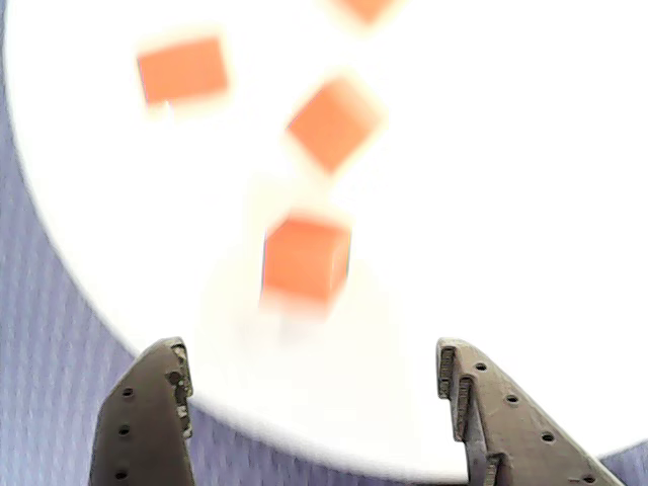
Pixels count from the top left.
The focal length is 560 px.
Query: Estimate how far from the lens the point at (491, 247) is. (Unit: inches) Digits only.
Result: 6.9
Query: Estimate how far from the lens the point at (522, 144) is. (Unit: inches) Digits only.
Result: 6.4
Query: Estimate how far from the lens the point at (521, 189) is. (Unit: inches) Digits only.
Result: 6.6
